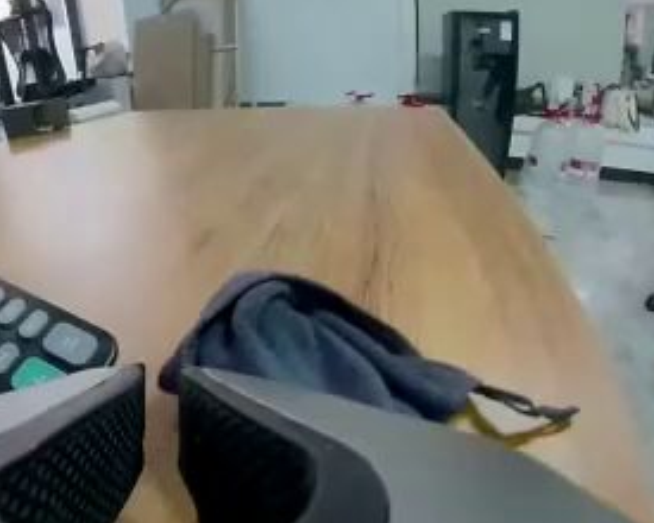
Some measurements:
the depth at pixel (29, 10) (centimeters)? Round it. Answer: About 144 cm
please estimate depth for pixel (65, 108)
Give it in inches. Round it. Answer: About 26 in
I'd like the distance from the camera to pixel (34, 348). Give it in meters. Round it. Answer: About 0.11 m
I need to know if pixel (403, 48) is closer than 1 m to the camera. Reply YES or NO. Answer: NO
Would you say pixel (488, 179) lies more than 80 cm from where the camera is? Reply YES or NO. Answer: NO
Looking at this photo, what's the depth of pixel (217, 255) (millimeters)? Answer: About 259 mm
